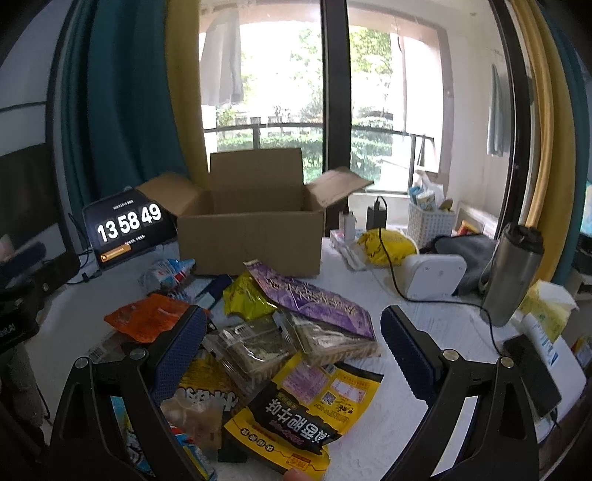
I'm wondering how far the spot at (359, 255) is from the spot at (227, 336).
1: 322 millimetres
2: 498 millimetres
1
How far from the spot at (155, 174) is the spot at (130, 185)?
1: 81 millimetres
2: 175 millimetres
1
What's the depth to the spot at (155, 174)?
1: 303 millimetres
2: 174 millimetres
3: 525 millimetres
3
